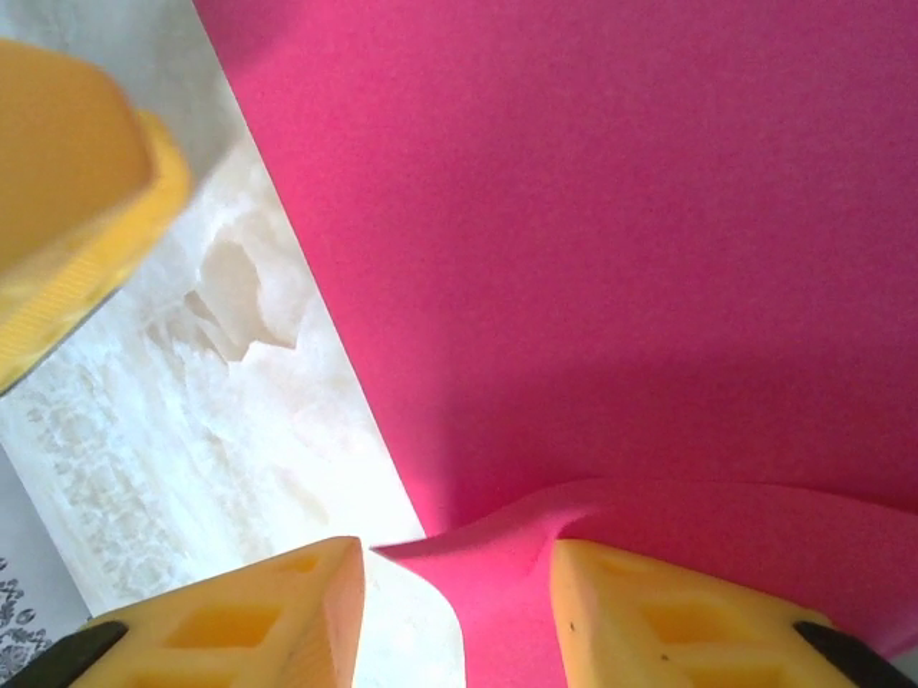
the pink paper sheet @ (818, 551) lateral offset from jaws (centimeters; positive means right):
3.8
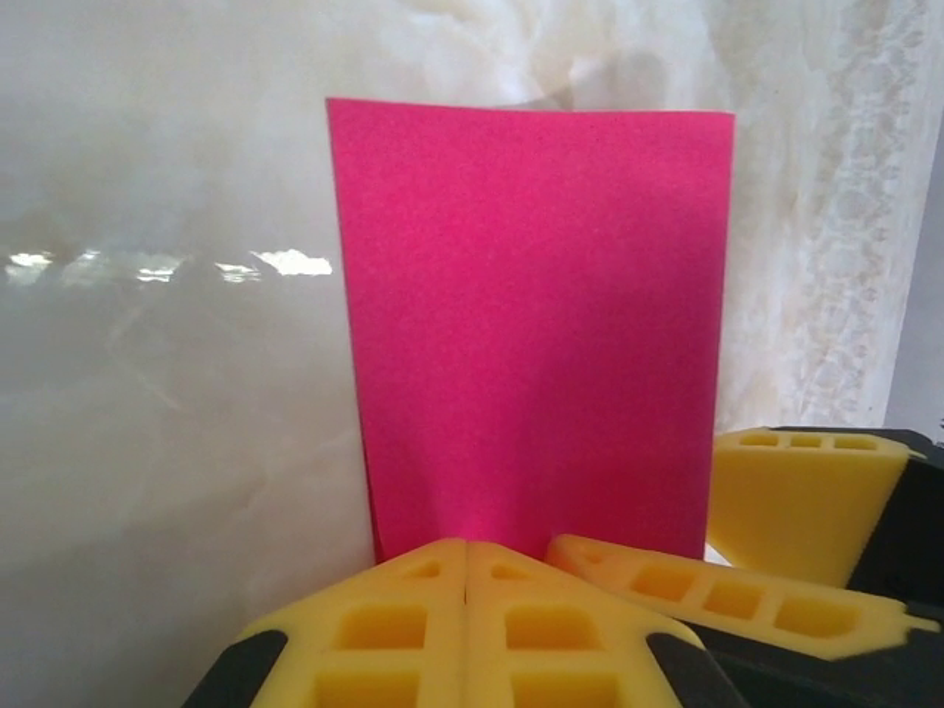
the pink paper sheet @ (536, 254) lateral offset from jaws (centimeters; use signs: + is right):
1.2
